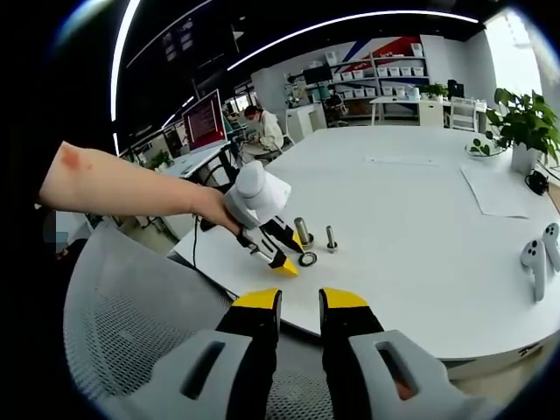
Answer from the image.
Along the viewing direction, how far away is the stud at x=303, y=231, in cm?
35.1 cm.

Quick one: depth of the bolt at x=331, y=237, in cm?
32.6 cm.

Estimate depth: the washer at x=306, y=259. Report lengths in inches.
13.7 in.

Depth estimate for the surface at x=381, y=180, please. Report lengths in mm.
499 mm.

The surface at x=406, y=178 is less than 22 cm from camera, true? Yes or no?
No.

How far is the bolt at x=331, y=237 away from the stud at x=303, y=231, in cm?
5.6 cm.

